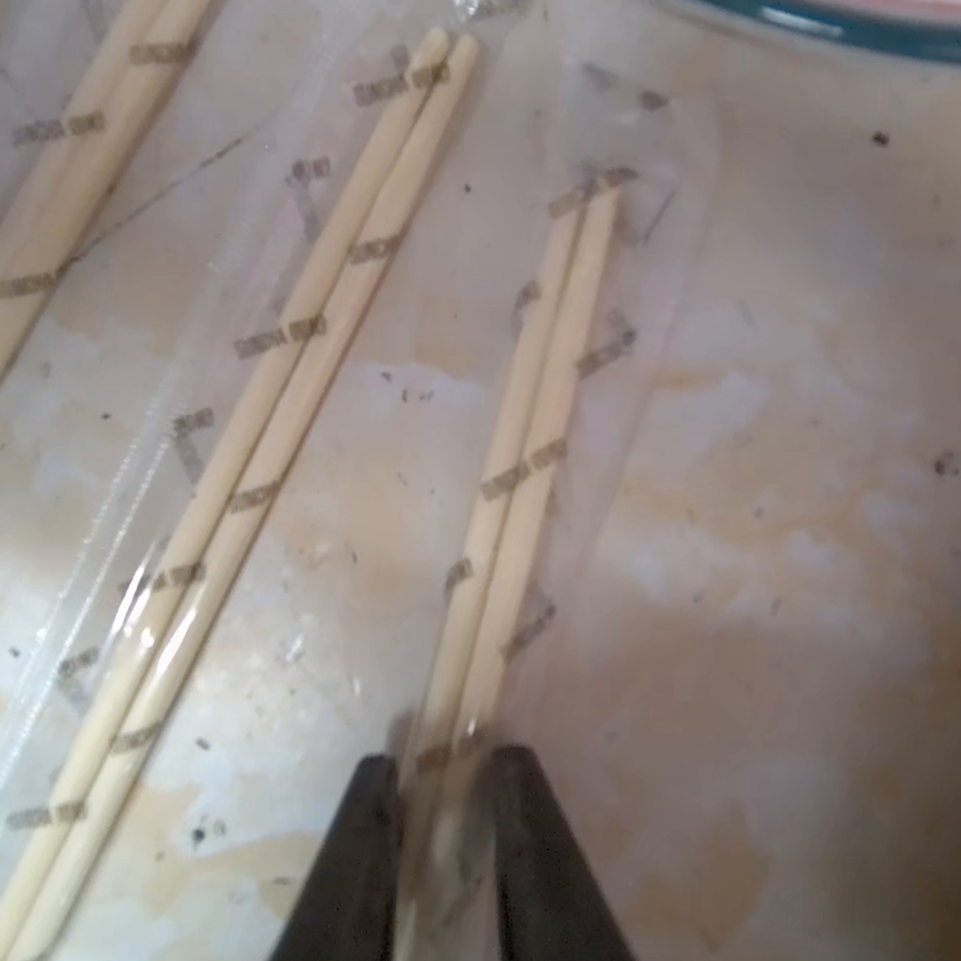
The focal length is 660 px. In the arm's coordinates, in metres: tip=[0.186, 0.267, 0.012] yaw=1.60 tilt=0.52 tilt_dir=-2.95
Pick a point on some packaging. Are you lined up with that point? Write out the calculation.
Packaging: at (298, 695)
Going straight down, the gripper lands at: (444, 803)
Gap right in the image ≈ -0.023 m
Gap up in the image ≈ 0.014 m
Image right, in the arm's axes = (cos(yaw), sin(yaw)) = (cos(1.60), sin(1.60)) = (-0.029, 1.000)
Image up, in the arm's axes = (-sin(yaw), cos(yaw)) = (-1.000, -0.029)
Move = gap right × image right + gap up × image up = -0.023 × (-0.029, 1.000) + 0.014 × (-1.000, -0.029) = (-0.013, -0.023) m
Goal = tip + move = (0.186, 0.267) + (-0.013, -0.023) = (0.173, 0.244) m
Distance to move = √((-0.013)² + (-0.023)²) = 0.026 m
Lined up (within 0.02 m)? 0.026 ≥ 0.02, so no
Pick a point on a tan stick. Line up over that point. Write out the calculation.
Tan stick: at (90, 168)
Going straight down, the gripper lands at: (444, 803)
Gap right in the image ≈ -0.056 m
Gap up in the image ≈ 0.090 m
Image right, in the arm's axes = (cos(yaw), sin(yaw)) = (cos(1.60), sin(1.60)) = (-0.029, 1.000)
Image up, in the arm's axes = (-sin(yaw), cos(yaw)) = (-1.000, -0.029)
Move = gap right × image right + gap up × image up = -0.056 × (-0.029, 1.000) + 0.090 × (-1.000, -0.029) = (-0.088, -0.059) m
Goal = tip + move = (0.186, 0.267) + (-0.088, -0.059) = (0.098, 0.208) m
Distance to move = √((-0.088)² + (-0.059)²) = 0.106 m
Lined up before the move (within 0.02 m)? 0.106 ≥ 0.02, so no
